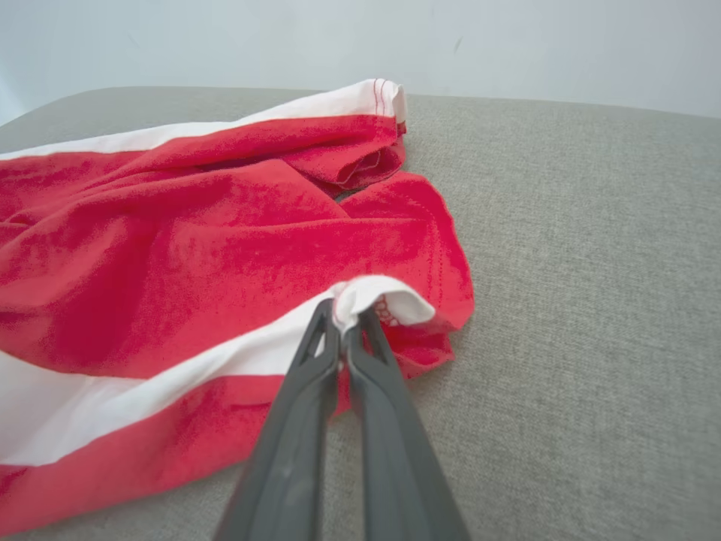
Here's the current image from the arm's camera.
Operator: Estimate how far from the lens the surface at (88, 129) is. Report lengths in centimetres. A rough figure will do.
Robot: Around 32 centimetres.
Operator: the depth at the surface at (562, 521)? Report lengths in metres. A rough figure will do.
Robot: Estimated at 0.10 metres.
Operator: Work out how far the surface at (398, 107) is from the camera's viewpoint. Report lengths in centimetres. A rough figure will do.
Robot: Looks like 19 centimetres.
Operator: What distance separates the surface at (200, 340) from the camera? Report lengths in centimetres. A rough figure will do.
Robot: About 14 centimetres from the camera.
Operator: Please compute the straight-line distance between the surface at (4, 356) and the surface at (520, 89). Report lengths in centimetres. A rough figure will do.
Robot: About 52 centimetres.
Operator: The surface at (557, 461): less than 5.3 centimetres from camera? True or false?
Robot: false
